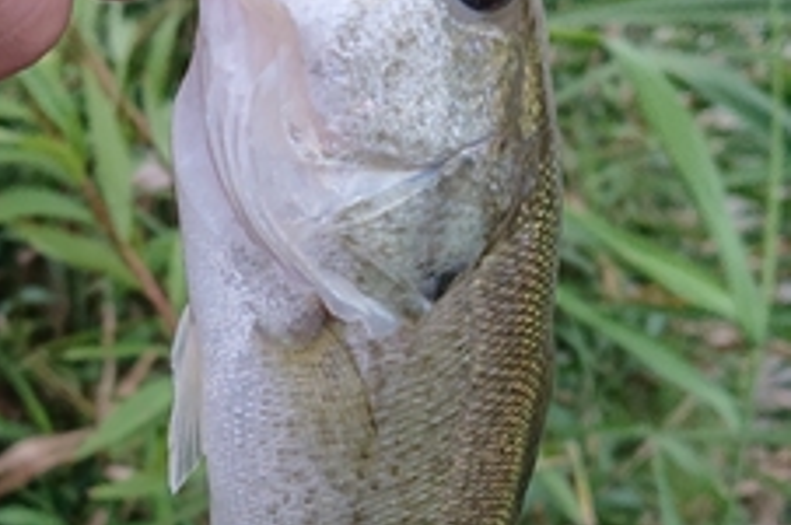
i need the depth for the green leaf @ (694, 176)
a) 135 mm
b) 282 mm
c) 586 mm

c) 586 mm

